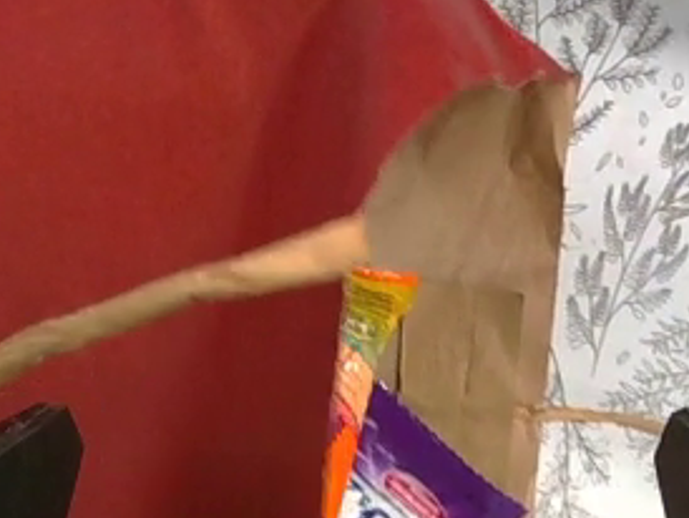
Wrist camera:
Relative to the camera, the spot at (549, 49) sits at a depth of 37.7 centimetres.
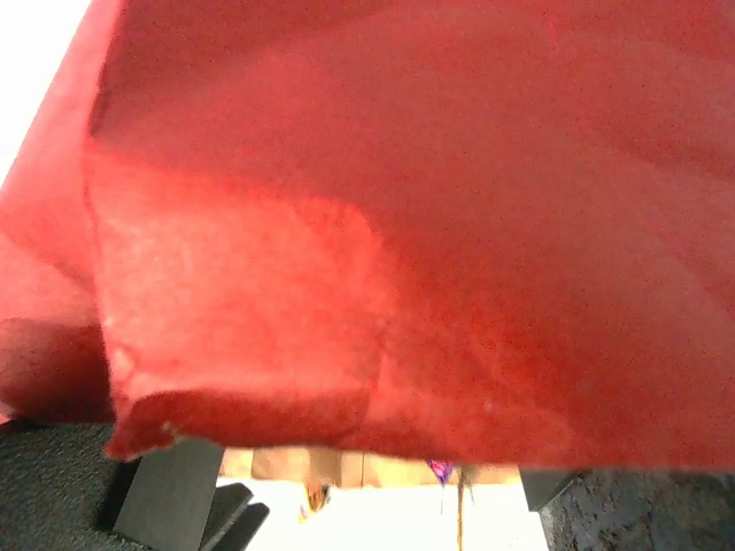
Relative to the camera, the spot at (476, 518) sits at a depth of 20.7 centimetres.
